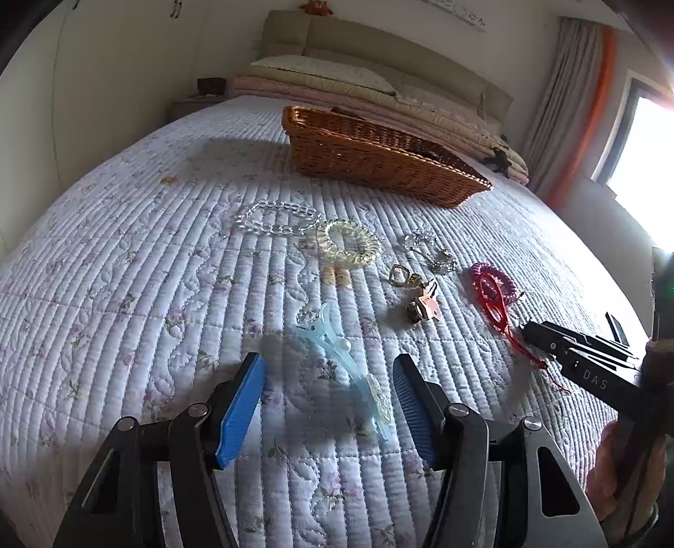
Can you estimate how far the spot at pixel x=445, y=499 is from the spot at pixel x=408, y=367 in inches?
2.5
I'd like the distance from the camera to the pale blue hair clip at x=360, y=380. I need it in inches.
5.0
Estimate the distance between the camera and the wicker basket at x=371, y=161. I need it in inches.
10.8
